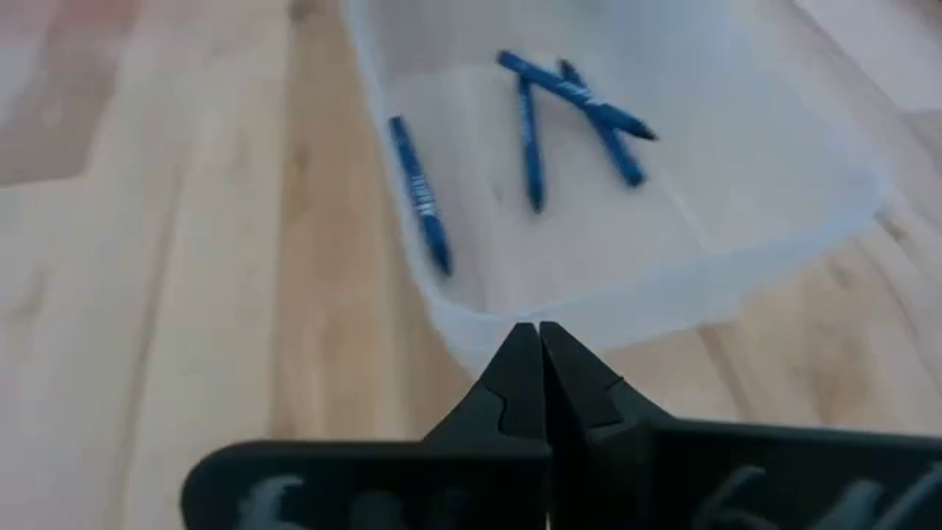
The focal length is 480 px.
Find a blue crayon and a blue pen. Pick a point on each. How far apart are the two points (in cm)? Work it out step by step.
Blue crayon: at (574, 93), depth ≈ 23.3 cm
Blue pen: at (420, 192), depth ≈ 20.7 cm
Offset in the image plane ≈ 8.9 cm
Depth offset = 23.3 − 20.7 = 2.6 cm
Straight-line distance = √(offset in the image plane² + depth offset²) = √(8.9² + 2.6²) = 9.3 cm
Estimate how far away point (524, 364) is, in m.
0.082
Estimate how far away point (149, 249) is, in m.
0.192
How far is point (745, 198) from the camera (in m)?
0.214
